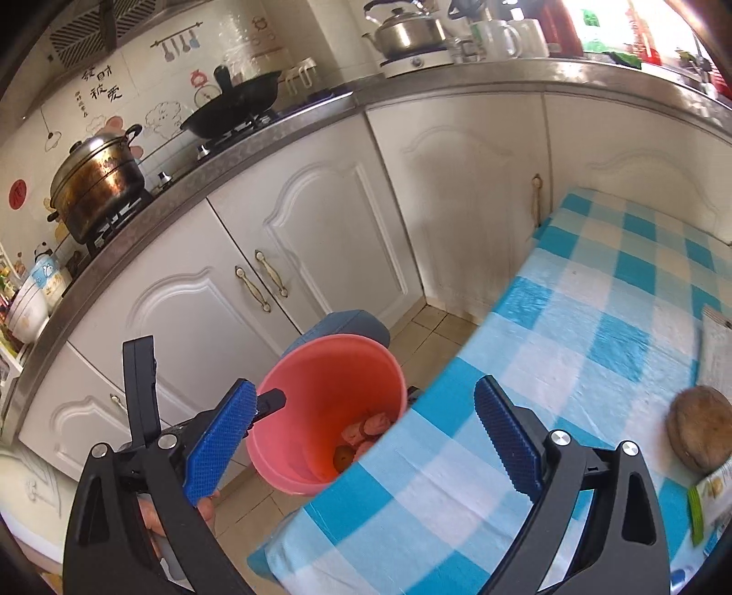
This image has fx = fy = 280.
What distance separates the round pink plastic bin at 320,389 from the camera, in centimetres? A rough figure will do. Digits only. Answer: 44
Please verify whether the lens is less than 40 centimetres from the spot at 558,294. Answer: Yes
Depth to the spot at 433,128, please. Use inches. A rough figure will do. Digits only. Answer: 19
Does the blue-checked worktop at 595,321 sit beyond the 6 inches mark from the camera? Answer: Yes
